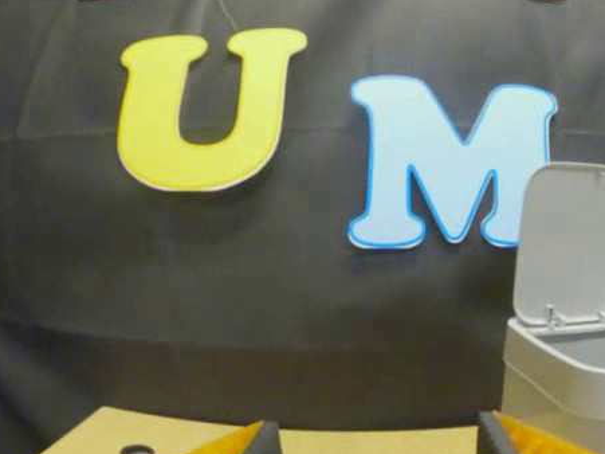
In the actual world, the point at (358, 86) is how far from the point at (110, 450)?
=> approx. 774 mm
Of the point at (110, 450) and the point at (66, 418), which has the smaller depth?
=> the point at (110, 450)
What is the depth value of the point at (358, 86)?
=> approx. 649 mm
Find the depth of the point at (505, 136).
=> approx. 626 mm
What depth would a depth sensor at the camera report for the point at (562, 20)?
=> approx. 625 mm
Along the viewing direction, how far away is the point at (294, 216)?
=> approx. 649 mm
